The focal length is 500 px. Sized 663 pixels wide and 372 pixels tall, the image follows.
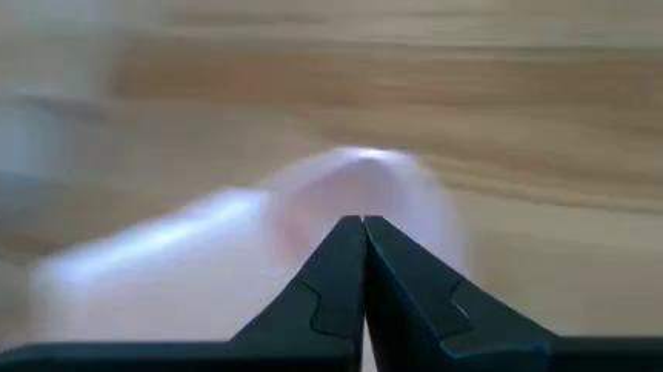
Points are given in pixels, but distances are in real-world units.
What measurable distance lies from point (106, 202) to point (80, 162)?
3.0 cm

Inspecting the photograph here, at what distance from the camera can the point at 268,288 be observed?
0.674ft

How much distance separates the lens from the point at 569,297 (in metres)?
0.17

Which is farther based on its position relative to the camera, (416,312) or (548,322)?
(548,322)

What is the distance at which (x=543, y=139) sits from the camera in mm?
190

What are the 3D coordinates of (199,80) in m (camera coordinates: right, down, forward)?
(-0.066, -0.052, 0.243)

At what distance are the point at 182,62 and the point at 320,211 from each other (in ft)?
0.36

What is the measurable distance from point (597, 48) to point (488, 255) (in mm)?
92

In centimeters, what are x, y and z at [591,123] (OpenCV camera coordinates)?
(9.7, -2.3, 18.7)

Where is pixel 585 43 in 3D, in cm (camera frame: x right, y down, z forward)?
(10.0, -5.6, 19.5)

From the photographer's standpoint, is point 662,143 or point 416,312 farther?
point 662,143

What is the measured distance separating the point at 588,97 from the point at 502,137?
0.04 meters

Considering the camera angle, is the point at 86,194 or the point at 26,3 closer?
the point at 86,194

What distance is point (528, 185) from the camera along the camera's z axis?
188 millimetres

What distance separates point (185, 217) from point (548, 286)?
0.15 meters

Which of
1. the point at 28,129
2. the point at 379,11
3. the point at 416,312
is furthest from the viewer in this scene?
the point at 28,129

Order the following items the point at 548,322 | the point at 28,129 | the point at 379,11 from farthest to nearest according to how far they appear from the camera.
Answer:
the point at 28,129 > the point at 379,11 > the point at 548,322

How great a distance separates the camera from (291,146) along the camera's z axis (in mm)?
219

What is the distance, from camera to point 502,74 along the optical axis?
0.659 ft

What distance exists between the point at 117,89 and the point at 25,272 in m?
0.10

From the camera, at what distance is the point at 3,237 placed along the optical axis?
252 millimetres

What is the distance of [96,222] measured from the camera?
0.782 ft

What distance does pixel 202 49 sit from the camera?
0.25 metres
